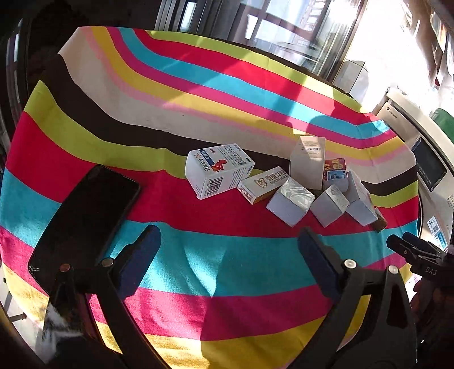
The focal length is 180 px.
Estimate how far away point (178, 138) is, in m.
0.241
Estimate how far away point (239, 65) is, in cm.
35.3
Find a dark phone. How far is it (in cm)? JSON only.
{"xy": [106, 201], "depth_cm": 13.9}
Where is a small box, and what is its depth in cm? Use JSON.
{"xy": [213, 171], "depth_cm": 17.0}
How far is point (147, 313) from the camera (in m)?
0.095
